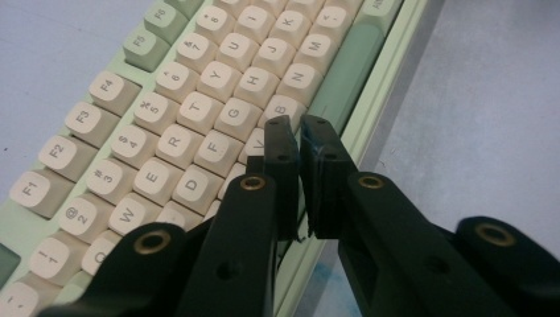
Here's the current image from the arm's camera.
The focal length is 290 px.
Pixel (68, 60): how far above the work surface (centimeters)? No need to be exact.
0

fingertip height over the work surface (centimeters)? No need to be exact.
4

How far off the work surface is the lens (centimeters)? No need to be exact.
14

